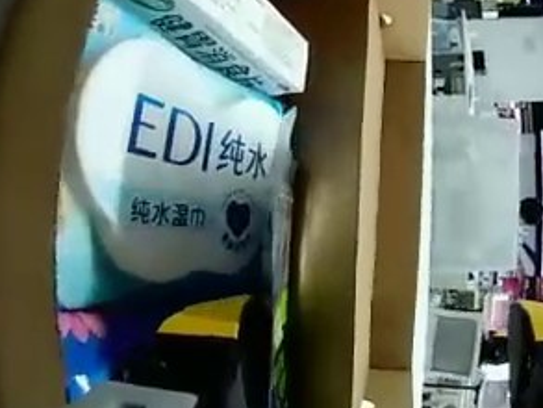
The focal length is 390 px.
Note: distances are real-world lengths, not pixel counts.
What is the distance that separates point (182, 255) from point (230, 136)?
4.8 centimetres

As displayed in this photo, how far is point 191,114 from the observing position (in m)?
0.13

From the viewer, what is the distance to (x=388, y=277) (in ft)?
1.11

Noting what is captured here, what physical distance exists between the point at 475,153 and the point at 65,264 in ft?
3.68

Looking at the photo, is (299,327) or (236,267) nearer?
(236,267)

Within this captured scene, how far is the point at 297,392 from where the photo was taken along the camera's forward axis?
0.21 m

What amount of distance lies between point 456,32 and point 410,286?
4.45 meters

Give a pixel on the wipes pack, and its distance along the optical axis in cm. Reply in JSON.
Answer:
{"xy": [184, 169], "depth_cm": 13.1}

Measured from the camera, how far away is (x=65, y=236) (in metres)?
0.10

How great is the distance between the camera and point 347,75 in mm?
203

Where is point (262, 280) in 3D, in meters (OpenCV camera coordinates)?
(-0.005, 0.034, 0.174)

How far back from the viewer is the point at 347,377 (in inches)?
7.76

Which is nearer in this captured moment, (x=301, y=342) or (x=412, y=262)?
(x=301, y=342)

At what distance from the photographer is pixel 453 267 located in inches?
39.68

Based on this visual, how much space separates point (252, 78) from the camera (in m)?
0.18

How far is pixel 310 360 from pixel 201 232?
0.11 m

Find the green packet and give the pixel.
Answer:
(280, 292)

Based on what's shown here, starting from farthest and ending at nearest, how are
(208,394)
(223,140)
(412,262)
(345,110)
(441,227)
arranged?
(441,227), (412,262), (345,110), (223,140), (208,394)

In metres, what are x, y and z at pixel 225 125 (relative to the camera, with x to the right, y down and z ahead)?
(-0.018, -0.029, 0.145)
